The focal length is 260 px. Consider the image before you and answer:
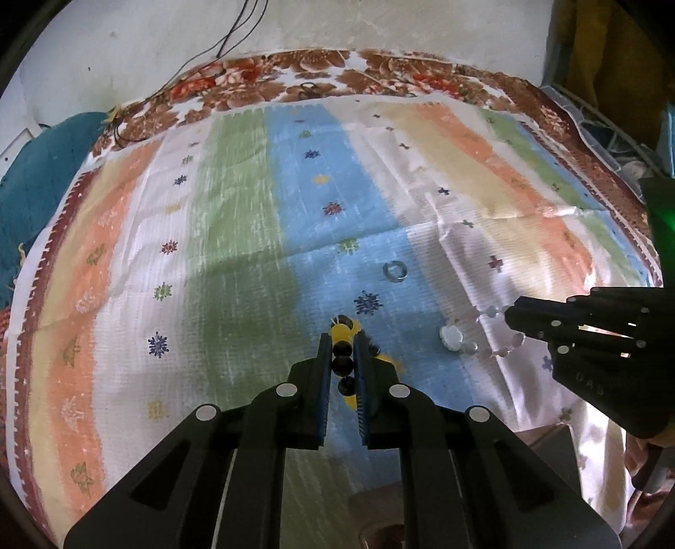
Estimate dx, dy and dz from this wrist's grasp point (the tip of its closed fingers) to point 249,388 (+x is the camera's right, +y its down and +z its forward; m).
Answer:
(-0.068, 0.046, 0.040)

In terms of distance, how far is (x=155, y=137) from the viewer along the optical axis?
392mm

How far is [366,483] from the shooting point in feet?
0.444

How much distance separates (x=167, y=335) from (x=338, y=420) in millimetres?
159

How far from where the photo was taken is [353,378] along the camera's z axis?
0.113 metres

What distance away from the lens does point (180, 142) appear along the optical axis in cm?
36.0

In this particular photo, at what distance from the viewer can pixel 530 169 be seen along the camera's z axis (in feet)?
1.274

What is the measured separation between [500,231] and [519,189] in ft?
0.486

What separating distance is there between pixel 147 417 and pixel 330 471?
0.148m

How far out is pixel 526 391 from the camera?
166 mm

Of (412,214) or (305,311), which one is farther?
(412,214)

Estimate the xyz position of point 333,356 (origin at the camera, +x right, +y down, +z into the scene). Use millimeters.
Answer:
(-4, 36, 116)

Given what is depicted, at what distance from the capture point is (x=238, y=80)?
0.511 m

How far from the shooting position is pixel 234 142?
1.137 ft

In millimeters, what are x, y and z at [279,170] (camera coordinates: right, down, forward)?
(-81, -139, 308)

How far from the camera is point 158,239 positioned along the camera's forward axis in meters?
0.241

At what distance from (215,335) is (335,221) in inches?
6.24

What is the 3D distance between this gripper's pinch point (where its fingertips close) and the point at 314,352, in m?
0.067

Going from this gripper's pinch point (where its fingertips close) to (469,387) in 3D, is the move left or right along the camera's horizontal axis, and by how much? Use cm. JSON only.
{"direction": "right", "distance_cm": 10.1}

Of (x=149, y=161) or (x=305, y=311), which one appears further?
(x=149, y=161)

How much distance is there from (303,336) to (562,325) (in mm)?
185

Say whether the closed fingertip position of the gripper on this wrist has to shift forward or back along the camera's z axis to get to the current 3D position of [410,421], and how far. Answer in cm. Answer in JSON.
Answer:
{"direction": "back", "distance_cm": 7.0}

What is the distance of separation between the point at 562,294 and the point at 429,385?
0.210 m

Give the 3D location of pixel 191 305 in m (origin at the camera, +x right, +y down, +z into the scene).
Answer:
(-0.135, 0.024, 0.204)

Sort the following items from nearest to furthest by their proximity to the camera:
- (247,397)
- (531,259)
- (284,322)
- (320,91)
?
(247,397)
(284,322)
(531,259)
(320,91)

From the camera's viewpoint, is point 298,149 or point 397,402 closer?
point 397,402

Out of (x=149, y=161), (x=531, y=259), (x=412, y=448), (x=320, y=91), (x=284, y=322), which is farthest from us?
(x=320, y=91)
